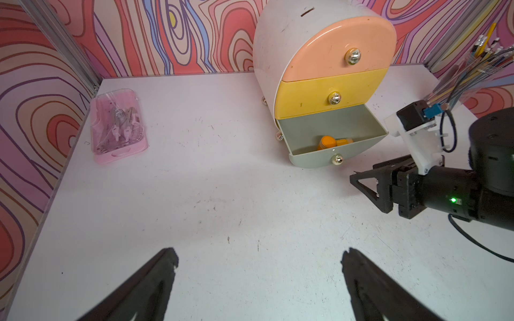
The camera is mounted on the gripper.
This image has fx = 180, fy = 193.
- how far r the fingers from the yellow drawer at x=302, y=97
- Estimated at 28.4 centimeters.
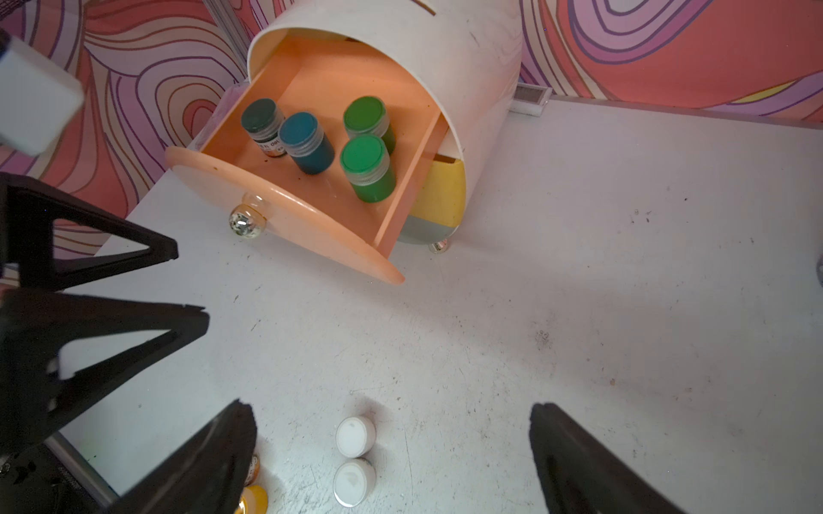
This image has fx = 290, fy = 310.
- how far r the fingers from the green paint can at x=364, y=156
- Estimated at 16.1 centimeters.
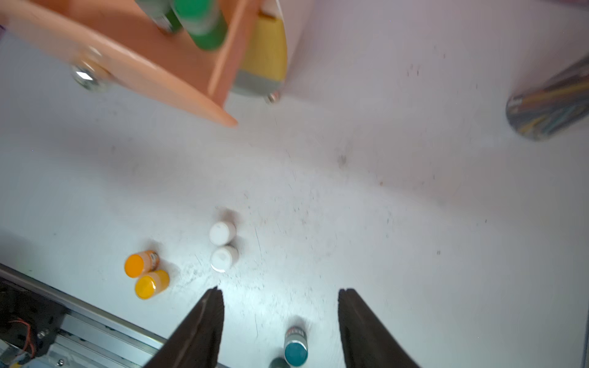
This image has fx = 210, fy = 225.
- how far r the fingers from the green can at x=199, y=14
- Estimated at 19.2 centimeters.
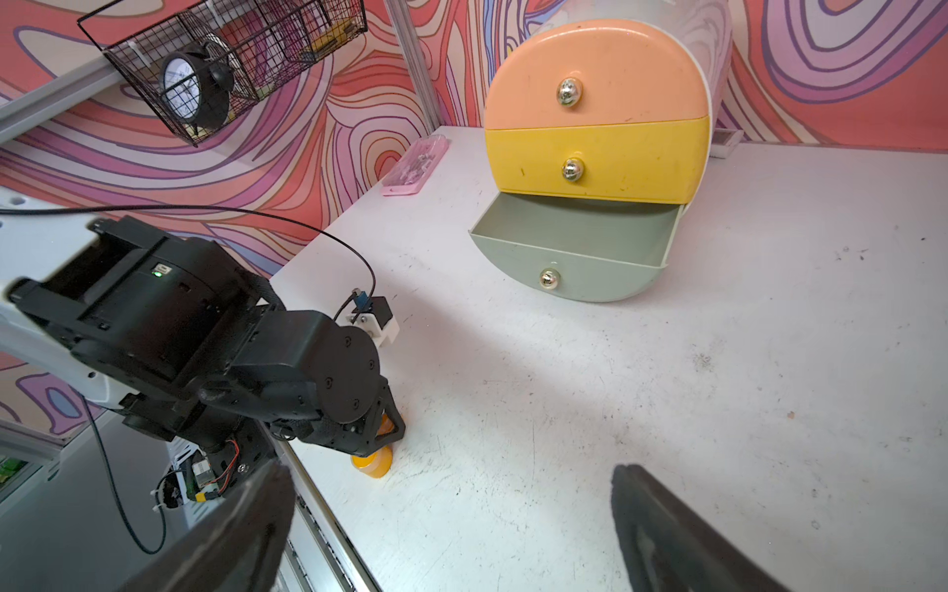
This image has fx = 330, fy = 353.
- how far r the fingers from the yellow drawer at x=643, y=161
- Estimated at 35.9 centimeters.
